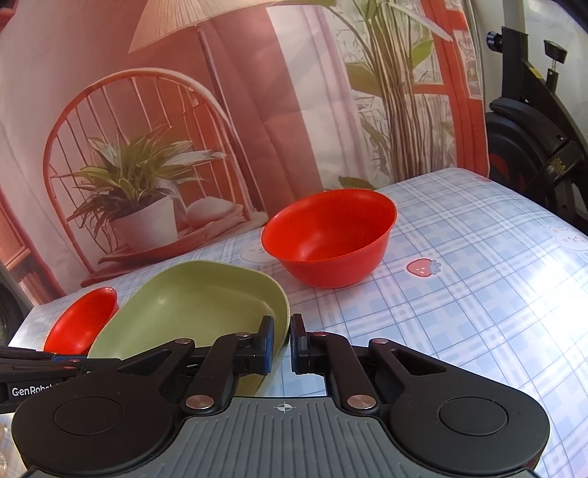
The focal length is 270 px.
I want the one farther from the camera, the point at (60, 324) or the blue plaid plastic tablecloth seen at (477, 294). the point at (60, 324)
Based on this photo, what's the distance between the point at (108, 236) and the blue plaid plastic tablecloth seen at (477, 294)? 59.6 centimeters
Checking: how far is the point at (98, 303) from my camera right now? 26.6 centimeters
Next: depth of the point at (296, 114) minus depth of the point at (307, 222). 13.3 centimeters
